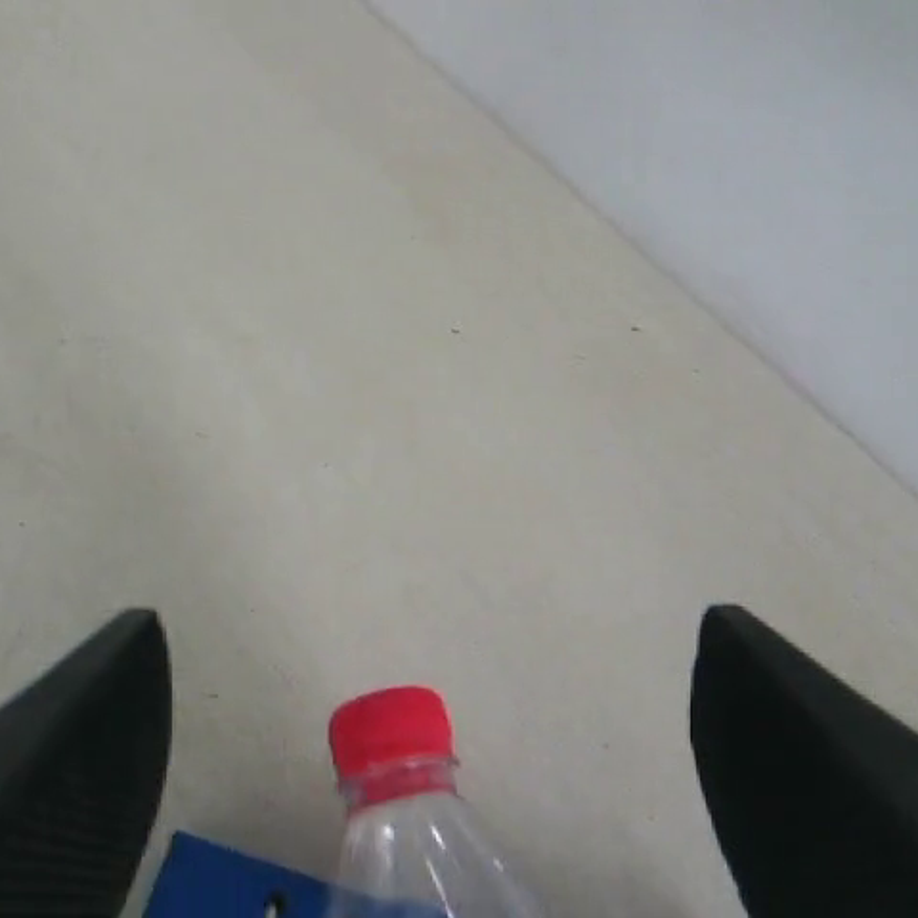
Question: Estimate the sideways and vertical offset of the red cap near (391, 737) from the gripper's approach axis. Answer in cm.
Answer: left 1.2 cm; down 8.9 cm

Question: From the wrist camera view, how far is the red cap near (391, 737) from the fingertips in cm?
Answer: approximately 13.3 cm

